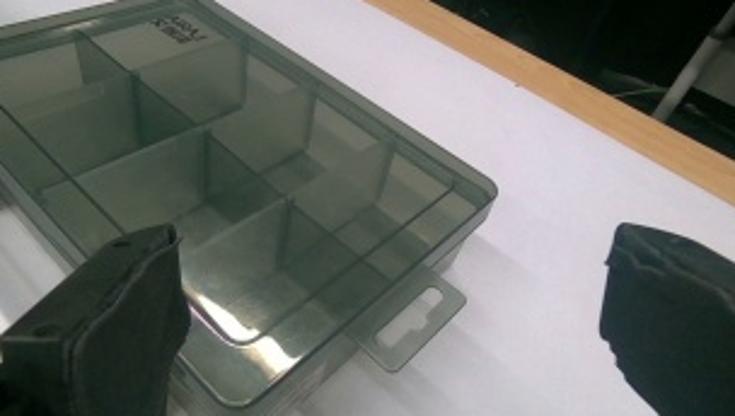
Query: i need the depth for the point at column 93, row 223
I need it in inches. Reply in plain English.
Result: 6.1 inches from the camera.
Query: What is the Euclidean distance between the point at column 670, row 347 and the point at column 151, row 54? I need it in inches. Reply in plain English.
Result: It's about 10.0 inches.
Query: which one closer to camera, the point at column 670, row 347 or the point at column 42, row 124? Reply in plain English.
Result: The nearer one is the point at column 670, row 347.
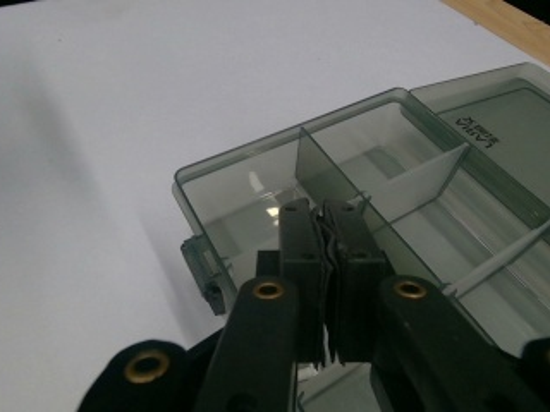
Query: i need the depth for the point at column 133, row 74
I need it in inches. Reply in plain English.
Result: 10.4 inches from the camera.
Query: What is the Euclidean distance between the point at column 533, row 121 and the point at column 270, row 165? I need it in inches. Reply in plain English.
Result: It's about 7.4 inches.
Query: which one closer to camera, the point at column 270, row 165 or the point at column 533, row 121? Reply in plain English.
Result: The nearer one is the point at column 270, row 165.
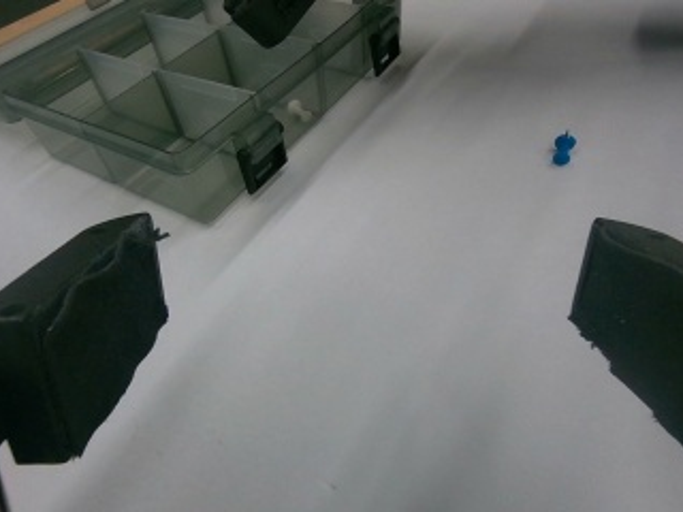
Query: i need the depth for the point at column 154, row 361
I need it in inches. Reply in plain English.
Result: 6.6 inches from the camera.
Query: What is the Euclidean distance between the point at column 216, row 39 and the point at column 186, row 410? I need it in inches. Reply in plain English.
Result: It's about 7.8 inches.
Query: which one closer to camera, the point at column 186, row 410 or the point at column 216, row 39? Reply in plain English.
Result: The nearer one is the point at column 186, row 410.
